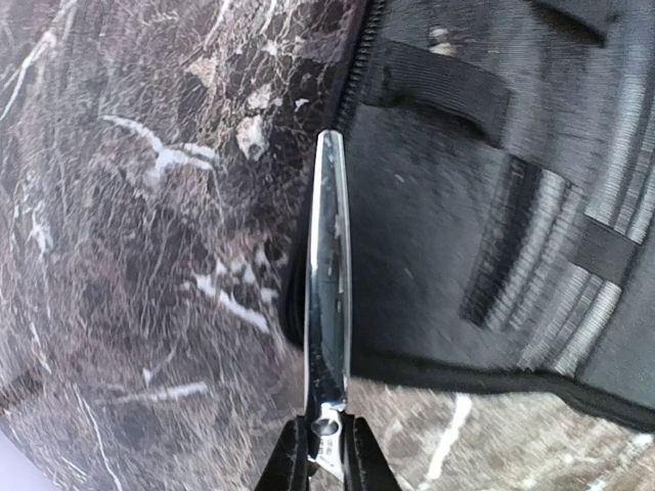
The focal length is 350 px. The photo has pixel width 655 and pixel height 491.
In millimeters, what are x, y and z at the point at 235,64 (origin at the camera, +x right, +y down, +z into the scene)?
(-32, -71, 122)

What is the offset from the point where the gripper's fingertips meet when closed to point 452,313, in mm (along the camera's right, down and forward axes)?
(40, -33, 13)

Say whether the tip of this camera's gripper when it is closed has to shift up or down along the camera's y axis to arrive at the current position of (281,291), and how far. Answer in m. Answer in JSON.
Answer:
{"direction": "up", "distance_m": 0.037}

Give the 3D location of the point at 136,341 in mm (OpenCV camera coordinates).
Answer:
(-100, 52, 170)

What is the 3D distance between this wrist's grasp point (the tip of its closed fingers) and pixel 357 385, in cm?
5.3

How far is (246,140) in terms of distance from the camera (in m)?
0.128

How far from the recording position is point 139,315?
165mm

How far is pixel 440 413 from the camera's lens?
0.137 metres

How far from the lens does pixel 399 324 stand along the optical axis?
0.346 ft

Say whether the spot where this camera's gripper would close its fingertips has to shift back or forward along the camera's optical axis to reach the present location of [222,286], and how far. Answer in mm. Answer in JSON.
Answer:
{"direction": "forward", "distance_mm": 54}

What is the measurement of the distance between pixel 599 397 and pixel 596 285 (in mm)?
52

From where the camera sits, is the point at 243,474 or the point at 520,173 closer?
the point at 520,173

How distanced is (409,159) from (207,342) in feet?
0.405

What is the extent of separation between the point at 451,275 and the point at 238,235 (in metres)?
0.083

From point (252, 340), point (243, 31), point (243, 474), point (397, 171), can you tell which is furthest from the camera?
point (243, 474)

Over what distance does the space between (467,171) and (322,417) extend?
0.077m

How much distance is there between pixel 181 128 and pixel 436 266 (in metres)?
0.112

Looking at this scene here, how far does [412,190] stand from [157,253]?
0.118 m

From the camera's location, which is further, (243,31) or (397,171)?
(243,31)

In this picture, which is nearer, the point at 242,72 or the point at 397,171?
the point at 397,171

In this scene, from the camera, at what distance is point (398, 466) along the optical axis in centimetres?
15.0

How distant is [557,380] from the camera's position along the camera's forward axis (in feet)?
0.364

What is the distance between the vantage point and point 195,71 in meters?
0.126

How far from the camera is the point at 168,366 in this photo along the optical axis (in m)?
0.169

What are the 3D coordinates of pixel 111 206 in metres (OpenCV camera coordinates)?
(-0.103, -0.020, 0.152)

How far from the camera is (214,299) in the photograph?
0.149 meters

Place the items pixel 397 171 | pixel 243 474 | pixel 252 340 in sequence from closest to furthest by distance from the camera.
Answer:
1. pixel 397 171
2. pixel 252 340
3. pixel 243 474
